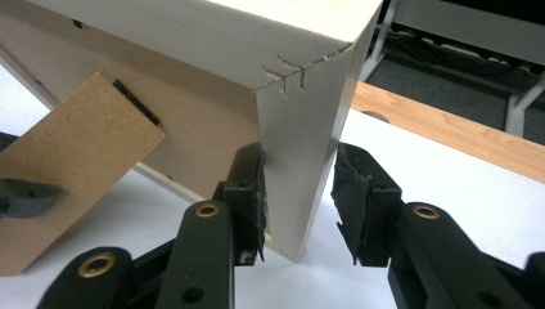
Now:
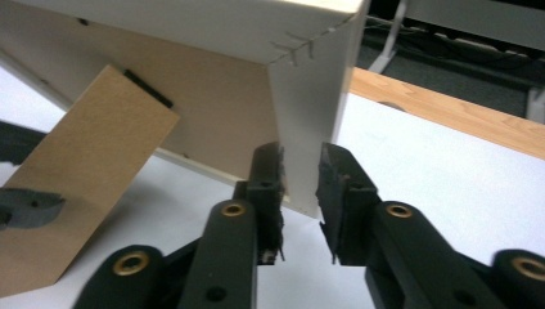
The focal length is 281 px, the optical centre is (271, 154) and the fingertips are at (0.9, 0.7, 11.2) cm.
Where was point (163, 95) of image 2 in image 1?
[151, 111]
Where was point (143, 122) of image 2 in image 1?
[126, 135]
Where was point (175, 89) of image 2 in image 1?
[163, 106]
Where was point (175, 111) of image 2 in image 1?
[161, 129]
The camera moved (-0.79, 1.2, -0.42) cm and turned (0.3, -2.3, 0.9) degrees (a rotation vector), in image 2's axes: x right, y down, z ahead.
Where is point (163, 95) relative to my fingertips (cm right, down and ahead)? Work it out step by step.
In image 1: (151, 111)
Lens distortion: small
Corrected for the turn = (151, 111) rotated by (-0.3, 2.3, -0.9) degrees = (164, 115)
Shift in y = 115 − 95 = 20 px
Pixels from centre = 115 − 154 = -39 px
Depth = (focal length × move down − pixels from centre × move ahead) / shift = (281 × 1.2 − (-39) × (-0.42)) / 20 = (337.2 − 16.38) / 20 = 320.82 / 20 = 16.0 cm
Right of the camera = (x − centre x) × depth / focal length = (163 − 271) × 16.0 / 281 = -6.1 cm
Down from the camera = (y − centre y) × depth / focal length = (95 − 154) × 16.0 / 281 = -3.4 cm
Offset = (right, down, depth) − fingertips = (-6.1, -3.4, 16.0) − (0.9, 0.7, 11.2) = (-7.0, -4.1, 4.8) cm
Between the fingers? no
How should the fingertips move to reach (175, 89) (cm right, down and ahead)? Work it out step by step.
In image 1: (163, 106)
Lens distortion: small
Corrected for the turn = (163, 106) rotated by (-0.3, 2.3, -0.9) degrees = (175, 110)
Shift in y = 110 − 89 = 21 px
Pixels from centre = 110 − 154 = -44 px
Depth = (focal length × move down − pixels from centre × move ahead) / shift = (281 × 1.2 − (-44) × (-0.42)) / 21 = (337.2 − 18.48) / 21 = 318.72 / 21 = 15.2 cm
Right of the camera = (x − centre x) × depth / focal length = (175 − 271) × 15.2 / 281 = -5.2 cm
Down from the camera = (y − centre y) × depth / focal length = (89 − 154) × 15.2 / 281 = -3.5 cm
Offset = (right, down, depth) − fingertips = (-5.2, -3.5, 15.2) − (0.9, 0.7, 11.2) = (-6.1, -4.2, 4.0) cm
Between the fingers? no
